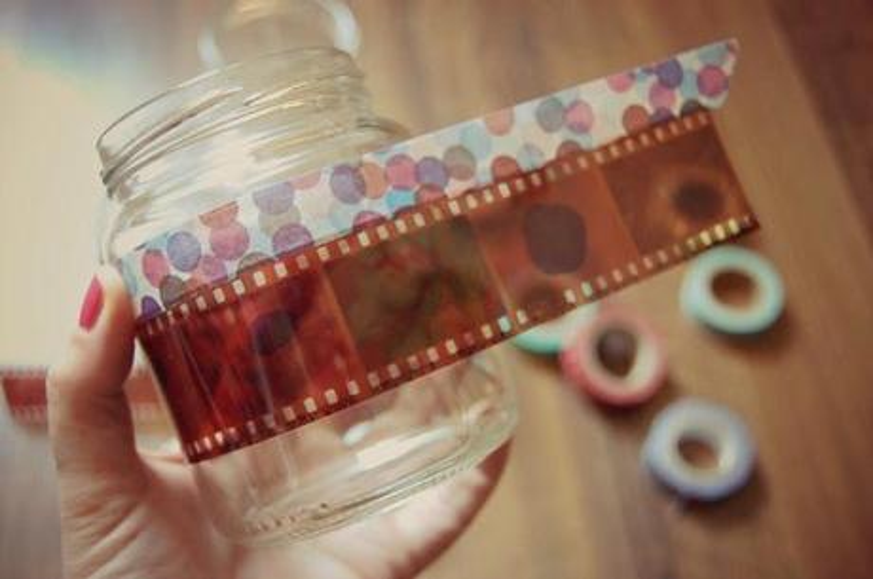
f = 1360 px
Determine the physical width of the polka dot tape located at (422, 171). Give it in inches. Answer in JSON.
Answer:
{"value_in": 0.6}
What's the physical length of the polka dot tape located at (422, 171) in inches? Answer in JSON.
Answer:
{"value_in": 6.5}
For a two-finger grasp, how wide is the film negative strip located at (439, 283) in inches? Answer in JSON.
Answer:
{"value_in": 1.5}
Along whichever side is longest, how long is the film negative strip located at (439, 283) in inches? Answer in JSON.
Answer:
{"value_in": 6.1}
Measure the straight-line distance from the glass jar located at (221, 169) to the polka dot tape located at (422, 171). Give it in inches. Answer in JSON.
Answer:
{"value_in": 2.6}
